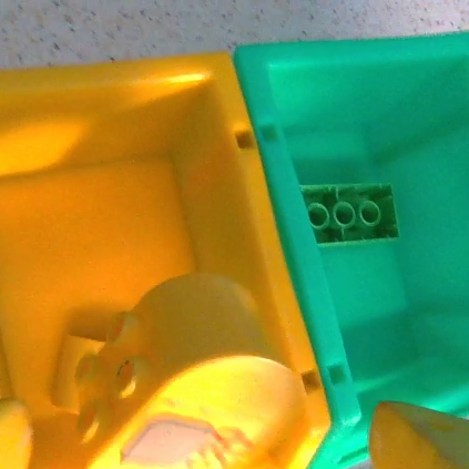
Prompt: Should a centred tool travel away from or towards the left side of the frame to grab the green container at column 459, row 133?
Response: away from

Prompt: If this photo were flipped left to right, which half would the part of the green container at column 459, row 133 appear in, left or right?
Response: left

Prompt: Which side of the green brick at column 348, row 211 is its far side from the gripper, right or left, as the camera sees it?
Response: right

Prompt: Going by the picture, should the green brick at column 348, row 211 be shifted right or left to make it more off-centre?
Response: right

